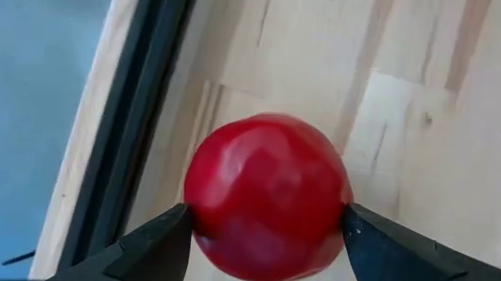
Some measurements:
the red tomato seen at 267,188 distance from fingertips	1.8 cm
